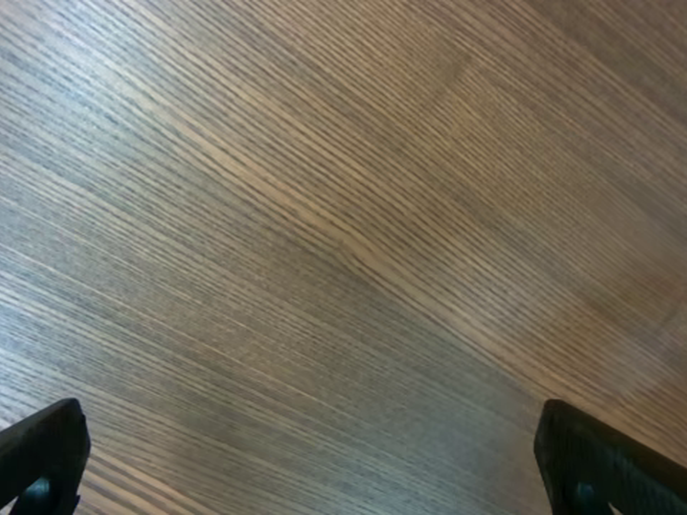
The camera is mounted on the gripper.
Input: Say the depth of the surface at <425, 479>. Roughly is fine.
Output: about 224 mm
Input: When you look at this picture and think about how far things are from the camera, which would you say is nearer, the surface at <349, 259> or the surface at <669, 271>?
Output: the surface at <349, 259>
Input: Give the depth of the surface at <337, 322> relative to the camera. Roughly is fine.
Output: about 202 mm
Input: What's the camera depth reading for the surface at <650, 57>? Roughly is fine.
Output: about 220 mm
